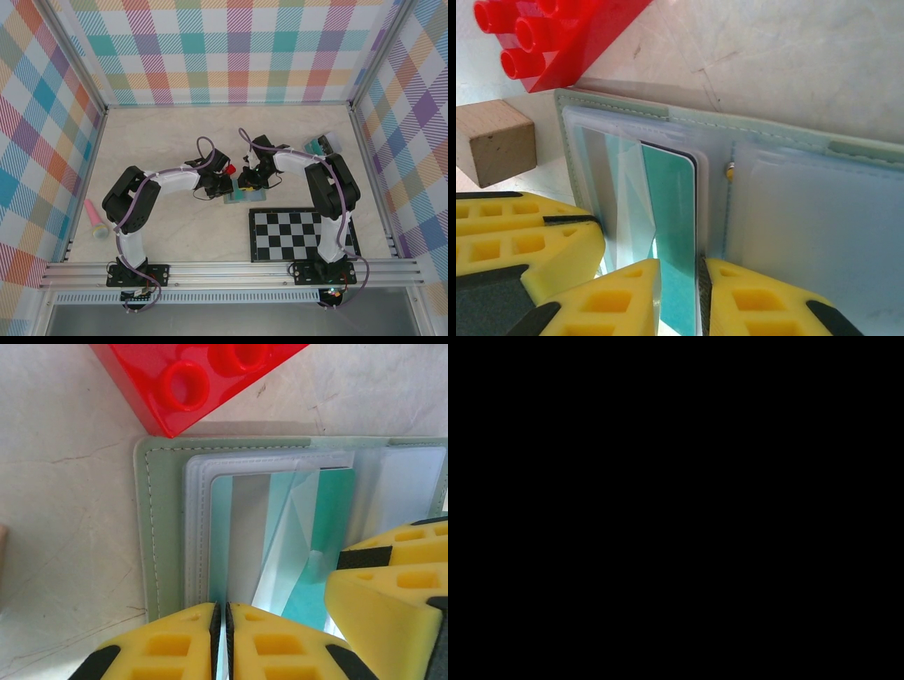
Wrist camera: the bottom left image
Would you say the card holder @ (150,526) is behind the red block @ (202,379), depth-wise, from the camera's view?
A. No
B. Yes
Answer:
B. Yes
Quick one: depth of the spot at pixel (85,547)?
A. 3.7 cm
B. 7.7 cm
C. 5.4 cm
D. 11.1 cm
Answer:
B. 7.7 cm
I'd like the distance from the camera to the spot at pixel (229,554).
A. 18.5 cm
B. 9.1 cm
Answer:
B. 9.1 cm
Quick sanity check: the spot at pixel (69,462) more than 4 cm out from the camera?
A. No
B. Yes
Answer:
B. Yes
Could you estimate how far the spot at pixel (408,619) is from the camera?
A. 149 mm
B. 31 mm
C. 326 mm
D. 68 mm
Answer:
D. 68 mm
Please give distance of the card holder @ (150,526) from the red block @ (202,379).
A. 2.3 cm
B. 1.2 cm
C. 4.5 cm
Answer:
C. 4.5 cm
